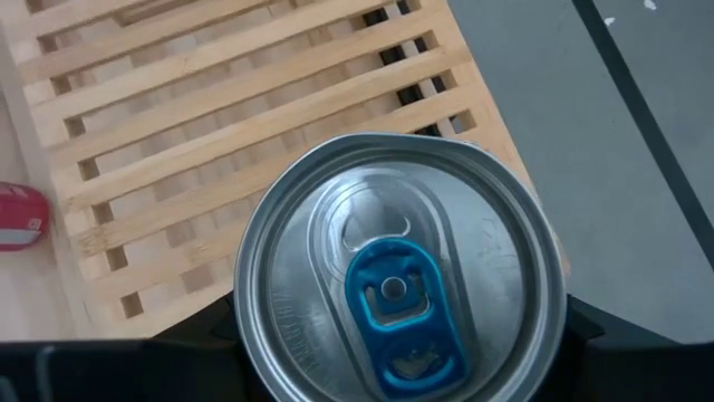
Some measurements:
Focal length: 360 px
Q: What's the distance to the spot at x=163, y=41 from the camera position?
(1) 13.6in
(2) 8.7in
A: 2
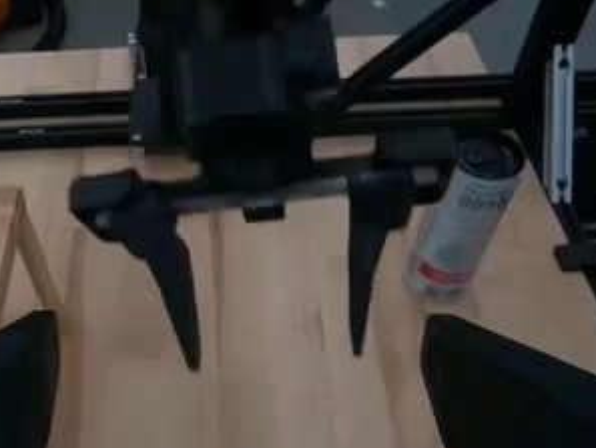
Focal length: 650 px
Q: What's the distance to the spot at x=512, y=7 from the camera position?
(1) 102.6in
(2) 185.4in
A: 1
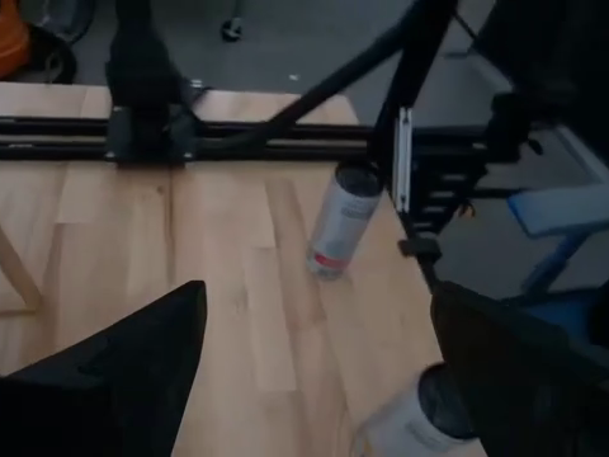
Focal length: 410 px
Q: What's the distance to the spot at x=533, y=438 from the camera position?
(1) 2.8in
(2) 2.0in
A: 1
